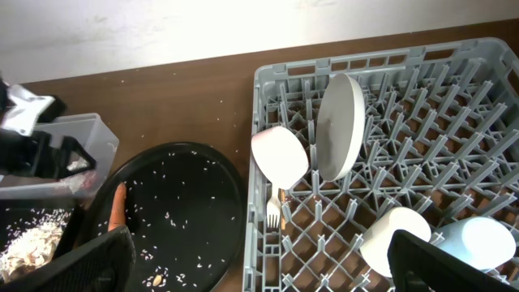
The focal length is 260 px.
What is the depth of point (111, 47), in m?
0.794
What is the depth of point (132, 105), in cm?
76.4
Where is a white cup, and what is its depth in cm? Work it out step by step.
Pixel: (278, 150)
Edge pixels: (264, 130), (296, 182)
Size in pixels = √((296 − 264)² + (182 − 130)²) = 61 px
Physical size ≈ 10.7 cm
Distance from the camera = focal length × physical size / size in pixels = 260 × 10.7 / 61 = 45.6 cm
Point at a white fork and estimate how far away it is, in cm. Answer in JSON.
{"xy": [272, 203], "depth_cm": 49.3}
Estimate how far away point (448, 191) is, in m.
0.459
